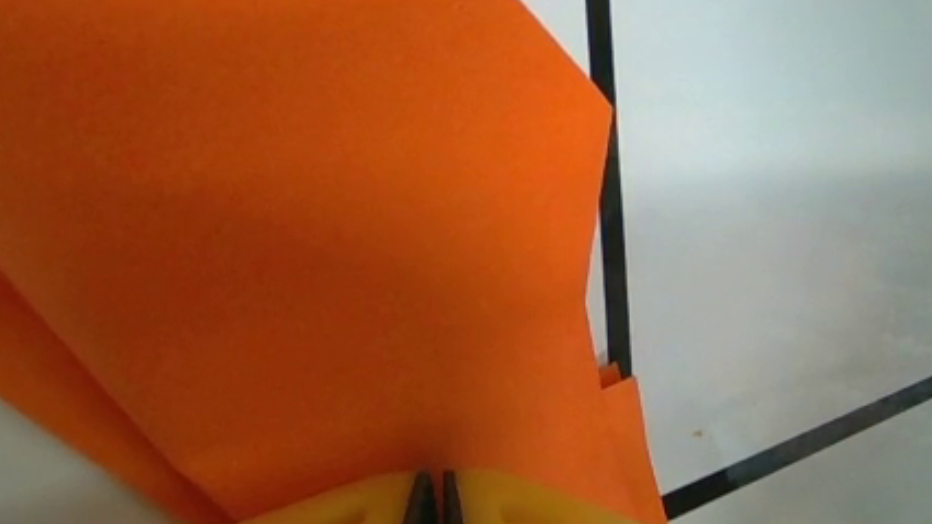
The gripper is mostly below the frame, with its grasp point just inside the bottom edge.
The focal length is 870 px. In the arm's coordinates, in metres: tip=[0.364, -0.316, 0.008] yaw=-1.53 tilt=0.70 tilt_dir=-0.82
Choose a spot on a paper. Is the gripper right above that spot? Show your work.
Paper: at (167, 119)
Where the gripper would land: (432, 507)
Offset right in the picture ≈ -0.030 m
Offset up in the picture ≈ 0.041 m
Picture right, in the arm's axes = (cos(yaw), sin(yaw)) = (cos(-1.53), sin(-1.53)) = (0.041, -0.999)
Picture up, in the arm's axes = (-sin(yaw), cos(yaw)) = (0.999, 0.041)
Move = offset right × picture right + offset up × picture up = -0.030 × (0.041, -0.999) + 0.041 × (0.999, 0.041) = (0.040, 0.032) m
New position = tip + move = (0.364, -0.316) + (0.040, 0.032) = (0.404, -0.284) m
Distance to move = √(0.040² + 0.032²) = 0.051 m
Lined up (within 0.02 m)? 0.051 ≥ 0.02, so no
